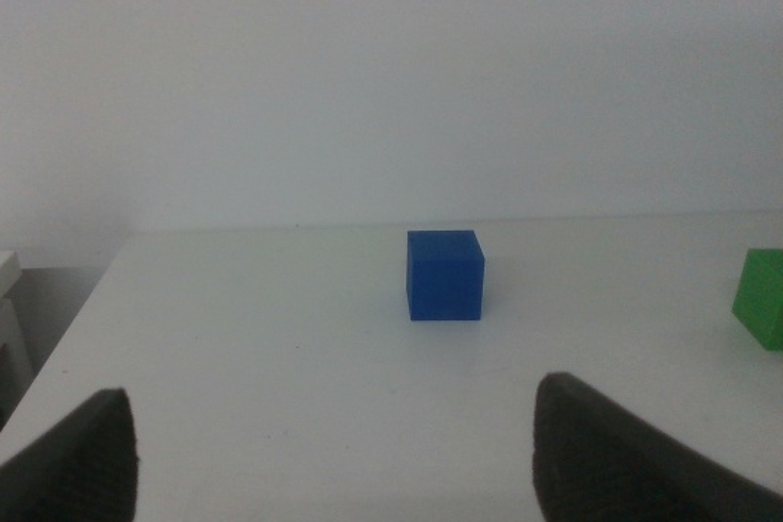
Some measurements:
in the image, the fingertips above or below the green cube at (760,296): below
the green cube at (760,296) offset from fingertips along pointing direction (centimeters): 28.9
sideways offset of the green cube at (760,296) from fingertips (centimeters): right by 28.6
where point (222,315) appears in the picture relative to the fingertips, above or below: above
